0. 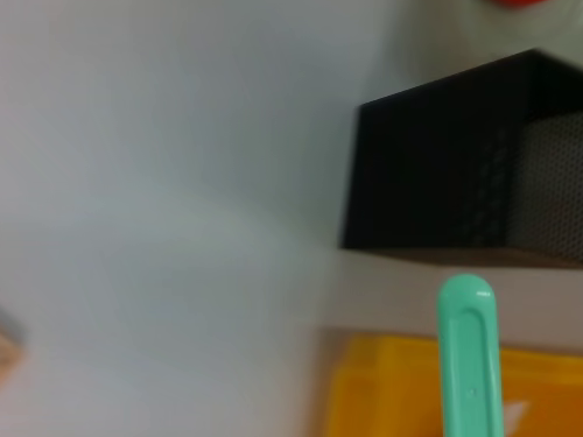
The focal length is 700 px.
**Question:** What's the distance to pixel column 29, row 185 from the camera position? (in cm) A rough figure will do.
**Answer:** 27cm

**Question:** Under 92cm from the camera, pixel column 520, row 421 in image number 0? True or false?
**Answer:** true

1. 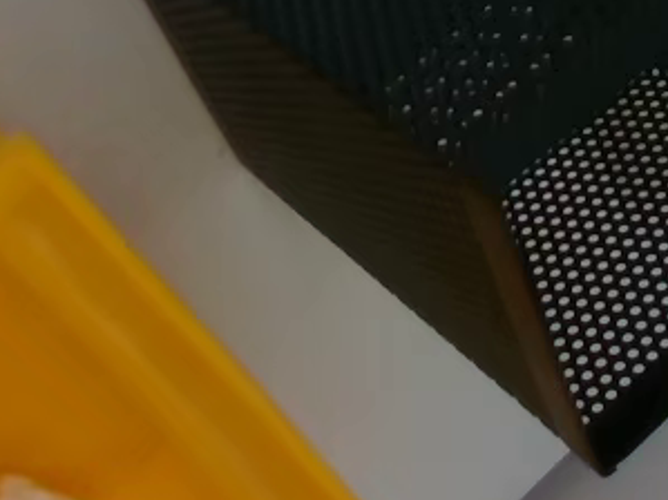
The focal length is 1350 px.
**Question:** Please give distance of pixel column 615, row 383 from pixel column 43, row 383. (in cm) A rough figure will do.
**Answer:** 12cm

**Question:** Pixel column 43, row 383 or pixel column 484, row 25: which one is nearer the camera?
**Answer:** pixel column 484, row 25

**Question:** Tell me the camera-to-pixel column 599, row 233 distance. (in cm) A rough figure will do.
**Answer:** 24cm

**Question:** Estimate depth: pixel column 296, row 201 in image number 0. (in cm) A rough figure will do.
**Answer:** 32cm

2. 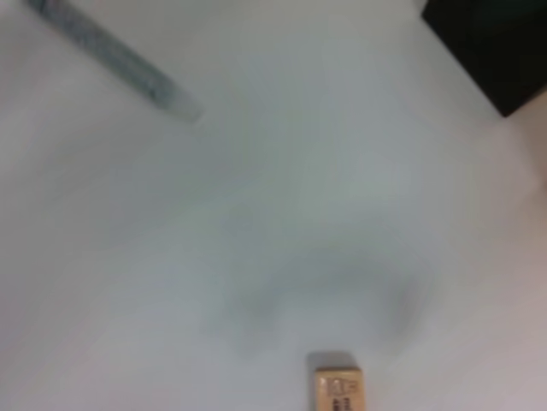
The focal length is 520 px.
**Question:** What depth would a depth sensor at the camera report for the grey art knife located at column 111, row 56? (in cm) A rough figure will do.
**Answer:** 27cm

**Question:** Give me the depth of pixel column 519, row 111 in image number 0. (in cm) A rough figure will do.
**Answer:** 25cm

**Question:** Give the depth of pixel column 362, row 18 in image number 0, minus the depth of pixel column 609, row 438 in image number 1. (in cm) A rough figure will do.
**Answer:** 13cm

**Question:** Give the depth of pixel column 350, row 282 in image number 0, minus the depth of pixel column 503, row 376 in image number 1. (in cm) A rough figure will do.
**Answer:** 12cm

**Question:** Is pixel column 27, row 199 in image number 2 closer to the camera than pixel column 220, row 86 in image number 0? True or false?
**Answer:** true

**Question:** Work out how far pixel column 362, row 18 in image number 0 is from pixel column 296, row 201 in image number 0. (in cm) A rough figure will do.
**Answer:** 10cm

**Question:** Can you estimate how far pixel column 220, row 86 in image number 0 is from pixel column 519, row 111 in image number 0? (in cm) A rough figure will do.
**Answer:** 13cm

